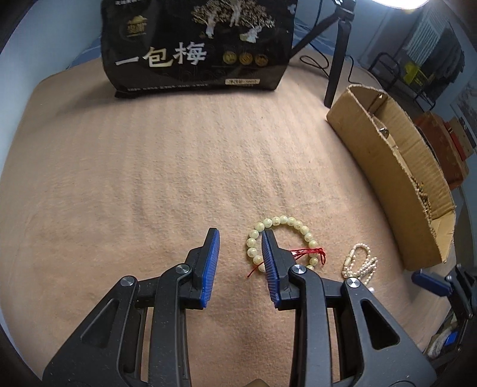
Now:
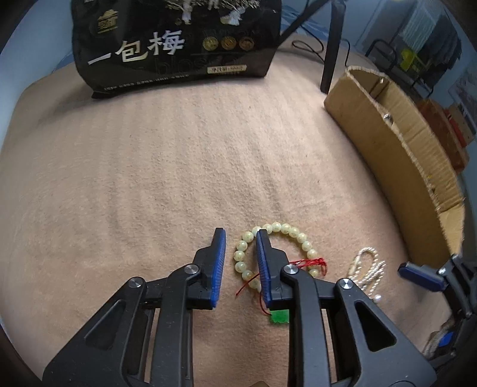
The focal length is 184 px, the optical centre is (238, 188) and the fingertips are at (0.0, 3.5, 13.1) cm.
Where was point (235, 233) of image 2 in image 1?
[247, 224]
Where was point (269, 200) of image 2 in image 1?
[278, 197]
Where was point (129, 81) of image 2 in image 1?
[153, 85]
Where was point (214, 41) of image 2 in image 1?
[233, 56]
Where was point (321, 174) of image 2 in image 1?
[321, 178]
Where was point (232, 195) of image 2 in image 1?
[246, 191]
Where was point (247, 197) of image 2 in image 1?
[259, 193]
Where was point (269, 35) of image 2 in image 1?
[282, 53]
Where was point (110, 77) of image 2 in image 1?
[135, 79]
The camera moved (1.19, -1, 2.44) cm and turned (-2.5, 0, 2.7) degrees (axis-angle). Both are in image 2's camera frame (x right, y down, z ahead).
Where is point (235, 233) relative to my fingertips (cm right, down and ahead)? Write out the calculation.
In image 1: (247, 224)
Lens distortion: small
With the camera's turn undone = (247, 224) rotated by (2.5, 0, -2.7) degrees = (248, 215)
Parallax in y = 215 − 233 = -18 px
Pixels from centre = 215 − 188 = 27 px
Depth = (focal length × move down − pixels from centre × move ahead) ÷ parallax = (184 × (-1) − 27 × 2.44) ÷ (-18) = (-184 − 65.88) ÷ (-18) = -249.88 ÷ (-18) = 13.9 cm
Right of the camera = (x − centre x) × depth ÷ focal length = (235 − 238) × 13.9 ÷ 184 = -0.2 cm
Down from the camera = (y − centre y) × depth ÷ focal length = (233 − 188) × 13.9 ÷ 184 = 3.4 cm
Offset = (right, down, depth) − fingertips = (-0.2, 3.4, 13.9) − (0.0, 3.5, 13.1) = (-0.2, -0.1, 0.8) cm
Would the fingertips close on that exact spot? maybe
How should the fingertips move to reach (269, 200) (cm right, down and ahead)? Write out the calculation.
In image 1: (278, 197)
Lens distortion: small
With the camera's turn undone = (278, 197) rotated by (2.5, 0, -2.7) degrees = (278, 187)
Parallax in y = 187 − 200 = -13 px
Pixels from centre = 187 − 188 = -1 px
Depth = (focal length × move down − pixels from centre × move ahead) ÷ parallax = (184 × (-1) − (-1) × 2.44) ÷ (-13) = (-184 − (-2.44)) ÷ (-13) = -181.56 ÷ (-13) = 14.0 cm
Right of the camera = (x − centre x) × depth ÷ focal length = (269 − 238) × 14.0 ÷ 184 = 2.4 cm
Down from the camera = (y − centre y) × depth ÷ focal length = (200 − 188) × 14.0 ÷ 184 = 0.9 cm
Offset = (right, down, depth) − fingertips = (2.4, 0.9, 14.0) − (0.0, 3.5, 13.1) = (2.4, -2.6, 0.9) cm
Would the fingertips close on that exact spot? no
